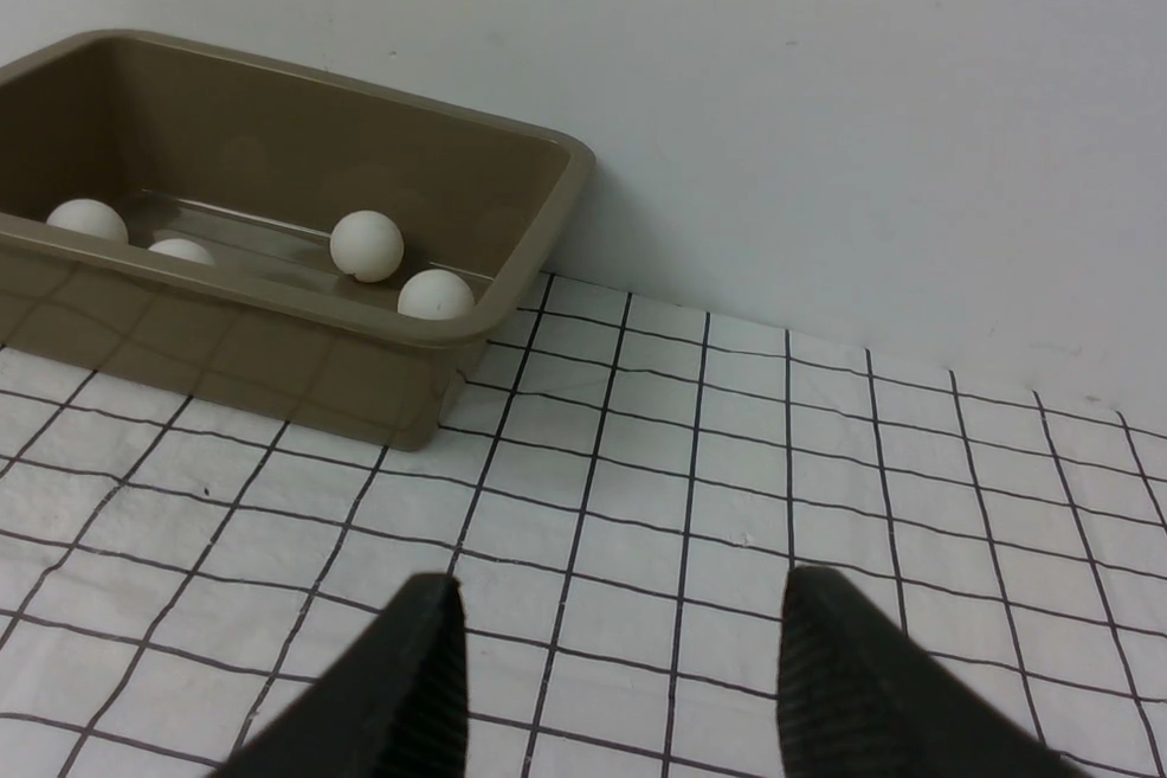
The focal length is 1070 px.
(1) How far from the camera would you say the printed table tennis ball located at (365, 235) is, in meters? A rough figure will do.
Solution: 0.59m
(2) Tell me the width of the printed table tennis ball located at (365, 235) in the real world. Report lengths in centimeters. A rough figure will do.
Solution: 4cm
